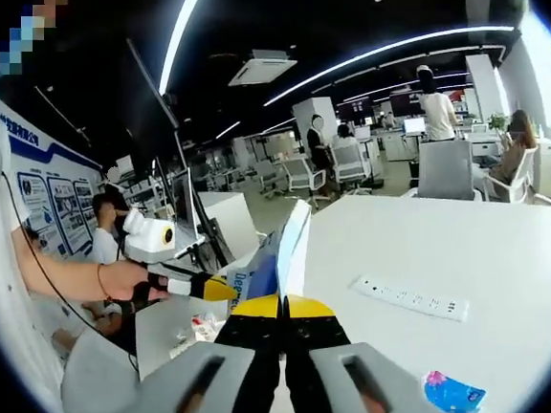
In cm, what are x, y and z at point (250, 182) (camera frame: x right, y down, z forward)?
(-70.3, -67.9, 555.8)

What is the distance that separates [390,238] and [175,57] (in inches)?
103.86

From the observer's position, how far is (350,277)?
47.8cm

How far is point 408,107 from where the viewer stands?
7.534ft

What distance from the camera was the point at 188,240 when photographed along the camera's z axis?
2.167 feet

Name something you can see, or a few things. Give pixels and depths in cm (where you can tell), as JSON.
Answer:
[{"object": "power strip", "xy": [410, 297], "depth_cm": 33.1}, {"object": "bag", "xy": [284, 253], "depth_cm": 11.7}, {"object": "small blue packet", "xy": [453, 394]}]

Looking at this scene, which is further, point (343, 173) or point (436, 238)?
point (343, 173)

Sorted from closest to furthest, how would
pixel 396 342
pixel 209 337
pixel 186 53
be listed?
pixel 396 342 < pixel 209 337 < pixel 186 53

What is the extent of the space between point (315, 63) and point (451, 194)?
12.299 ft

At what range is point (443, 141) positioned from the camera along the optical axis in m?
1.02

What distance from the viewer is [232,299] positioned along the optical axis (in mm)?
253

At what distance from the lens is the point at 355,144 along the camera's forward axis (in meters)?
2.67

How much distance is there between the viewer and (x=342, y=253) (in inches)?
23.35

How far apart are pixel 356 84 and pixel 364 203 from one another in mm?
5657

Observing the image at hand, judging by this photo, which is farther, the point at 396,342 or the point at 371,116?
the point at 371,116

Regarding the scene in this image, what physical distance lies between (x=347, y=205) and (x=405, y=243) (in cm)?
46.7

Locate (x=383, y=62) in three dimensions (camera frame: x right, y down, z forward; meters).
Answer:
(2.761, -3.704, 3.643)

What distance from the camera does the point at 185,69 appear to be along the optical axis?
2312mm
